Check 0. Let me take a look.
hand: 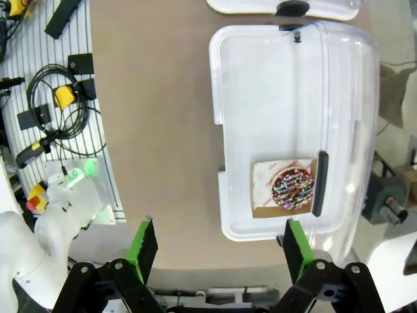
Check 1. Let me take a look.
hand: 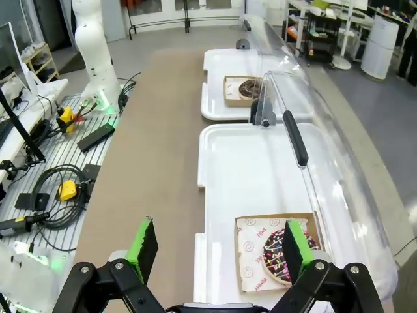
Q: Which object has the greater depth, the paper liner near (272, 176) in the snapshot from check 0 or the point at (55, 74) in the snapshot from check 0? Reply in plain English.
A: Between the paper liner near (272, 176) in the snapshot from check 0 and the point at (55, 74) in the snapshot from check 0, the more distant from the lens is the point at (55, 74) in the snapshot from check 0.
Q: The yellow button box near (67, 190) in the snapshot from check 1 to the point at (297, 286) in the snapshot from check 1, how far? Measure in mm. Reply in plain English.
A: distance from the yellow button box near (67, 190) in the snapshot from check 1 to the point at (297, 286) in the snapshot from check 1 is roughly 712 millimeters
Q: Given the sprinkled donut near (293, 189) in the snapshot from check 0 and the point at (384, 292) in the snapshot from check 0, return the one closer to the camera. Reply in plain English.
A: Measured from the camera, the closer of the sprinkled donut near (293, 189) in the snapshot from check 0 and the point at (384, 292) in the snapshot from check 0 is the sprinkled donut near (293, 189) in the snapshot from check 0.
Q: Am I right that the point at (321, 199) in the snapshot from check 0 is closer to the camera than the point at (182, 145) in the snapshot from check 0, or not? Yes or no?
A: Yes.
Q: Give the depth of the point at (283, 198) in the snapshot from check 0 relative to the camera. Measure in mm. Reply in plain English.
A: The point at (283, 198) in the snapshot from check 0 lies at roughly 469 millimeters from the camera.
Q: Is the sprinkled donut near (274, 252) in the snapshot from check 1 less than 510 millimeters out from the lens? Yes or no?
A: Yes.
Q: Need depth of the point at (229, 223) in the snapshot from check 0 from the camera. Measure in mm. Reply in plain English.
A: The point at (229, 223) in the snapshot from check 0 lies at roughly 523 millimeters from the camera.
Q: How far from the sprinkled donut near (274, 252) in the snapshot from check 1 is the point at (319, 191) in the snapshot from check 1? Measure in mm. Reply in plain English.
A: The estimated distance from the sprinkled donut near (274, 252) in the snapshot from check 1 to the point at (319, 191) in the snapshot from check 1 is 157 millimeters.
